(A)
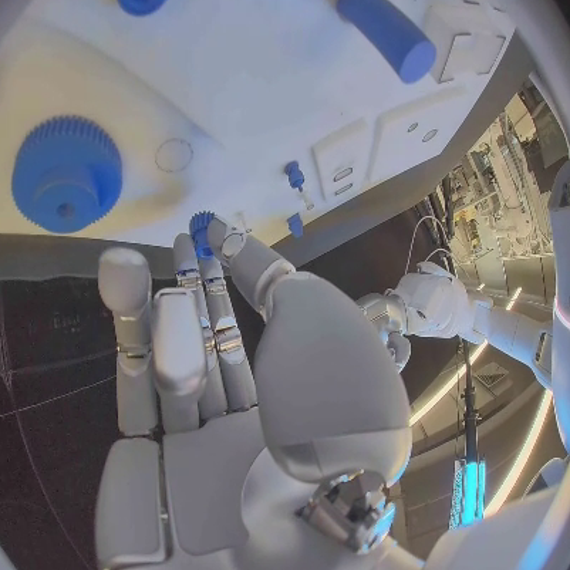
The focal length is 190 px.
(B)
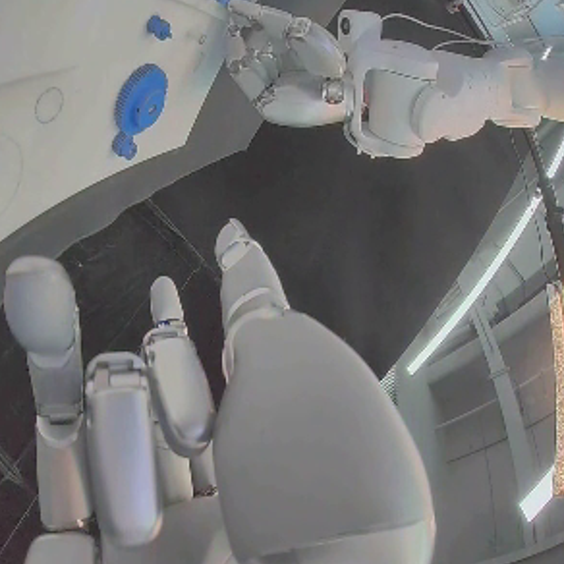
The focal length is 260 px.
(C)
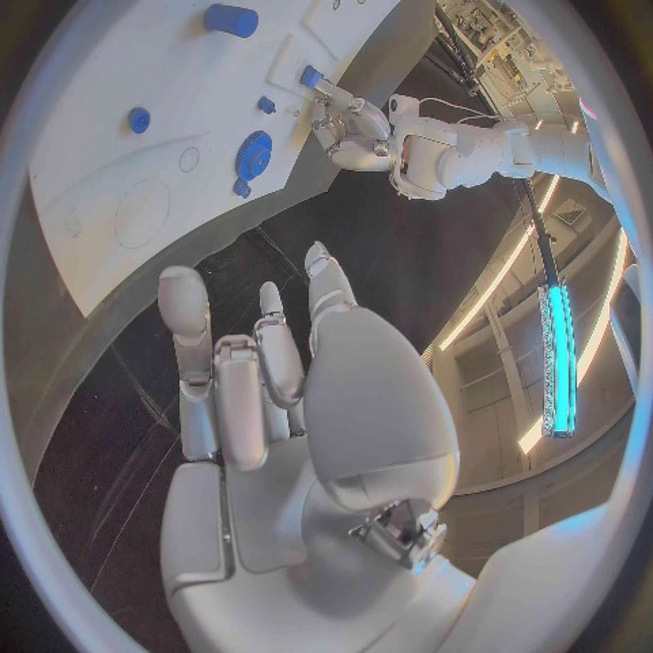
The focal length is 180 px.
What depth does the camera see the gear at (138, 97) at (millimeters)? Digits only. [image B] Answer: 195
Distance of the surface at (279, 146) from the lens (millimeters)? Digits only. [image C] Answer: 241
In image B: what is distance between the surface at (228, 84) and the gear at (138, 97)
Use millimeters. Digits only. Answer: 222
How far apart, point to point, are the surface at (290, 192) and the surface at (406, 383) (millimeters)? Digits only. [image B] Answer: 1777
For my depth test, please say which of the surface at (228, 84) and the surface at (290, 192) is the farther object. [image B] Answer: surface at (290, 192)
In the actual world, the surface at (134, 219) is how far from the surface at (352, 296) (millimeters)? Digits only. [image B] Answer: 929
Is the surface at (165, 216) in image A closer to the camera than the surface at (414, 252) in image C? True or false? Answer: True.
